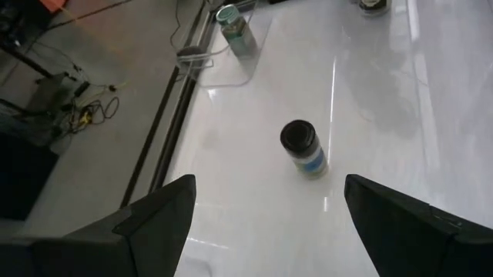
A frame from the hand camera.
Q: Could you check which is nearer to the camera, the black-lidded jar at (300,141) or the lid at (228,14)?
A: It's the black-lidded jar.
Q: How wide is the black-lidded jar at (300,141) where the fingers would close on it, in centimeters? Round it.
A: I'd estimate 4 centimetres.
